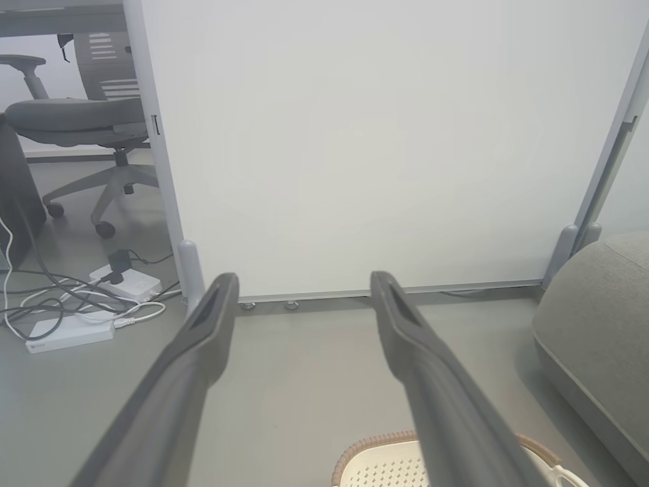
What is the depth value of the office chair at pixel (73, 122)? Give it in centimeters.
123.1 cm

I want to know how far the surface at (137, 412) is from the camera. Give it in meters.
0.059 m

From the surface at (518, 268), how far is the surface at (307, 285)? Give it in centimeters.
58.0 cm

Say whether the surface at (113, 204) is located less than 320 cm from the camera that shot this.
yes

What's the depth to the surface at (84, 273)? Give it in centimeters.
105.8 cm

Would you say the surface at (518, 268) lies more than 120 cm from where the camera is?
no

